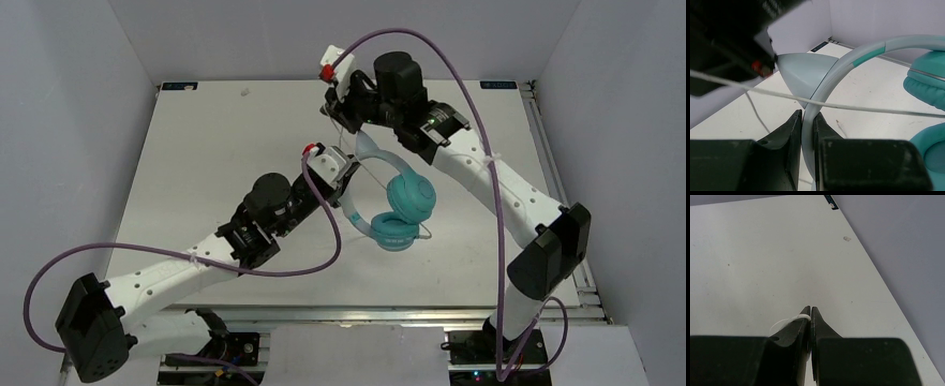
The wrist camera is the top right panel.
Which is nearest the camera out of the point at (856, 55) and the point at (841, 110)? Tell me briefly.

The point at (856, 55) sits closer.

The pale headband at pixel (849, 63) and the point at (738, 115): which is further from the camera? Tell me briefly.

It would be the point at (738, 115).

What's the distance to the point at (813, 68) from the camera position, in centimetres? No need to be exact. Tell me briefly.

Depth: 13 centimetres.

